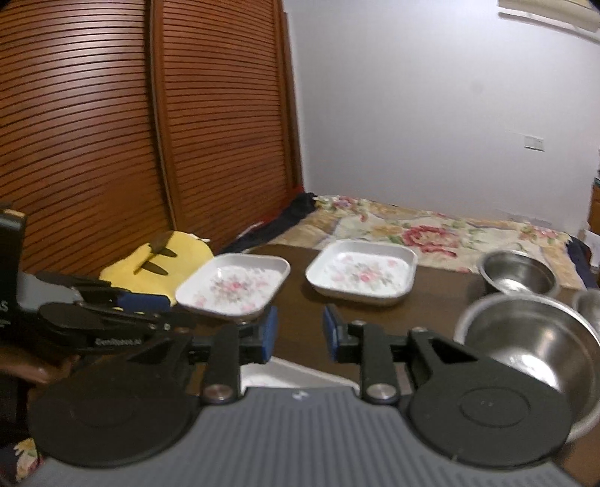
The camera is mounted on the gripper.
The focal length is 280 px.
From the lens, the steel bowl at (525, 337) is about 0.22 m away.
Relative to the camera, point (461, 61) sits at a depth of 1.43 m.
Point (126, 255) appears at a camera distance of 0.75 m.
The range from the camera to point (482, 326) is 0.22 m.
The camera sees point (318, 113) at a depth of 2.19 m.
